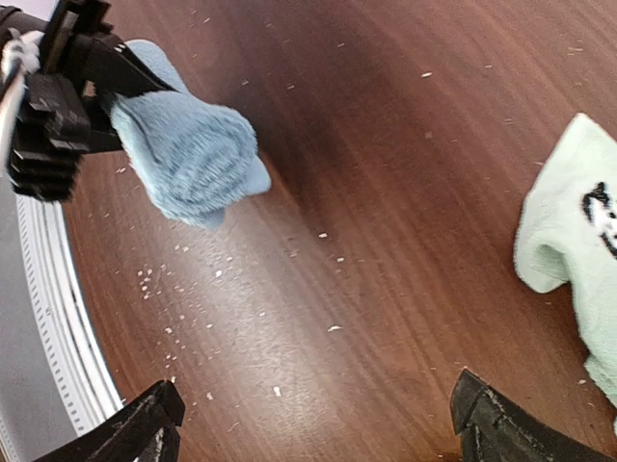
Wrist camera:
[request] What distance separates the spot at <543, 39> from the spot at <419, 222>, in inches? Leave out the unit.
[reply] 8.1
[request] What's the distance from my viewpoint to the spot at <317, 396>, in inches? Leave out the unit.
[reply] 8.6
[request] Could you estimate how far the spot at <360, 98> is from the camera, in inches? Leave out the unit.
[reply] 9.5
